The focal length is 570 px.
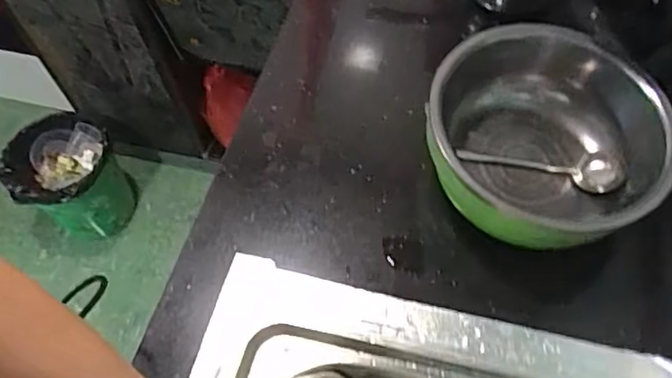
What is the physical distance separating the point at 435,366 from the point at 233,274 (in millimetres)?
229

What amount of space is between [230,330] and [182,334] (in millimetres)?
48

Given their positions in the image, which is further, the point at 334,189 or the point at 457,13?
the point at 457,13

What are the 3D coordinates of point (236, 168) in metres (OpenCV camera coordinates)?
(-0.118, -0.024, 0.669)

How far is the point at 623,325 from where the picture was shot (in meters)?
0.577

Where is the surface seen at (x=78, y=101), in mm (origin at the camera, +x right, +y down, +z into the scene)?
(-637, -216, 1400)

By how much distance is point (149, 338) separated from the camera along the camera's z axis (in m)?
0.568

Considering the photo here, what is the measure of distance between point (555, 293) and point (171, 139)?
3.685ft

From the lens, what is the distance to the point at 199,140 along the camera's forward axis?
146.6 cm

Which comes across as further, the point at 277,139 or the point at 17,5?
the point at 17,5

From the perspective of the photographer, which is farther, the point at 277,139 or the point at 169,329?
the point at 277,139

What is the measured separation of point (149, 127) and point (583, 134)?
1.132 metres

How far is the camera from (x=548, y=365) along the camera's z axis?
0.533 meters

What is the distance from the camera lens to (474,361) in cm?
54.2

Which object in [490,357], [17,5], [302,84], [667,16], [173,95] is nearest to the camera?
[490,357]

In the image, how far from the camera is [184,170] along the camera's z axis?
1.536 metres

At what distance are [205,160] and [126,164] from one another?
0.226 metres

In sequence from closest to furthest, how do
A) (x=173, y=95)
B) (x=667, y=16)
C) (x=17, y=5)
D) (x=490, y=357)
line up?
(x=490, y=357) < (x=667, y=16) < (x=17, y=5) < (x=173, y=95)

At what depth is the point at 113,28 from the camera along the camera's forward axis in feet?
3.826

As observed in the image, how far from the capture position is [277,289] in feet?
1.970

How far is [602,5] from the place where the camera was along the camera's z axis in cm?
65.9

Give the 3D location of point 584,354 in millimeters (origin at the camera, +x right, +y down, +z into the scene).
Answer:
(235, 156, 534)

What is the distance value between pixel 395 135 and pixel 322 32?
0.200 m
